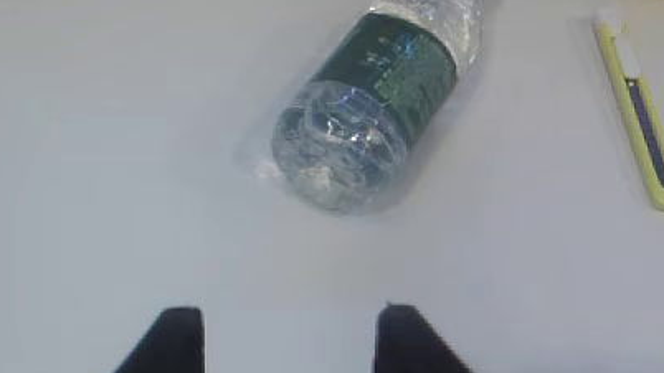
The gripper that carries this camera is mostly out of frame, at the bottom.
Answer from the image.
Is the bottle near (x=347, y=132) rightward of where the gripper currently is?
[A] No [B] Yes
[B]
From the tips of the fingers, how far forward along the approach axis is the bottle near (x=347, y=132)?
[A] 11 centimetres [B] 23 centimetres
[B]
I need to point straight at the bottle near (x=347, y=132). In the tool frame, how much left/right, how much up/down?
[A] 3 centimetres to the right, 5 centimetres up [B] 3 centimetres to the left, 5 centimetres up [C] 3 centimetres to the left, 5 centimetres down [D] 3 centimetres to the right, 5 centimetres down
[D]
